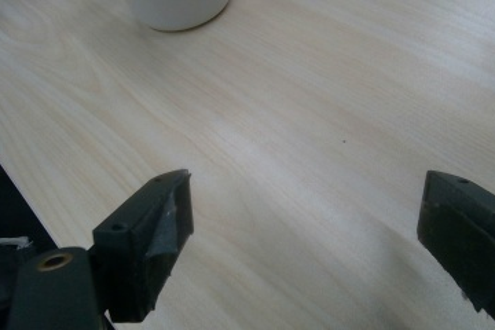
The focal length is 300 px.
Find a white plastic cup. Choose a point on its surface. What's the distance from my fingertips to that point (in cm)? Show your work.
Where the fingertips would meet: at (300, 182), depth: about 11.2 cm
White plastic cup: at (169, 15), depth: about 18.4 cm
Forward = object depth - fingertip depth = 18.4 - 11.2 = 7.2 cm
Right of the fingertips: about -7.5 cm
Down from the fingertips: about -9.9 cm
Total distance = sqrt(forward^2 + right^2 + down^2) = sqrt(7.2^2 + (-7.5)^2 + (-9.9)^2) = 14.4 cm
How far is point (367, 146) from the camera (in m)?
0.143
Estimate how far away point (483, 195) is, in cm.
7.4
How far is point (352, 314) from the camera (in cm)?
11.1
